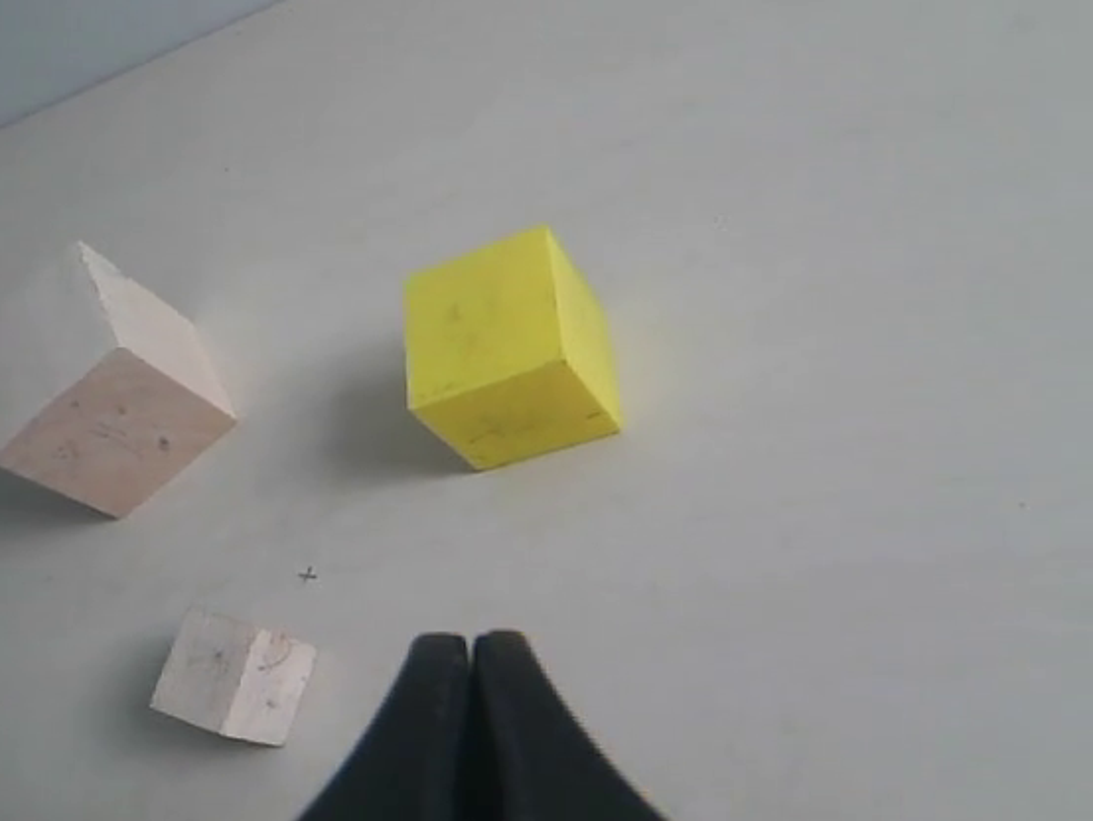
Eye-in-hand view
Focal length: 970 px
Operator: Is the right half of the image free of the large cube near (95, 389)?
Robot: Yes.
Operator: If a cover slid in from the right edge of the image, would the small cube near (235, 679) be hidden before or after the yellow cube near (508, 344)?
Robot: After.
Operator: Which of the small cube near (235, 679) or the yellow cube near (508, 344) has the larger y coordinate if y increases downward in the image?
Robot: The small cube.
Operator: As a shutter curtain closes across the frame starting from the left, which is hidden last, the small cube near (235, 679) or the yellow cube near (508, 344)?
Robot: The yellow cube.
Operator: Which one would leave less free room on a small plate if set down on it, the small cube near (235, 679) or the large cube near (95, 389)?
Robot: The large cube.
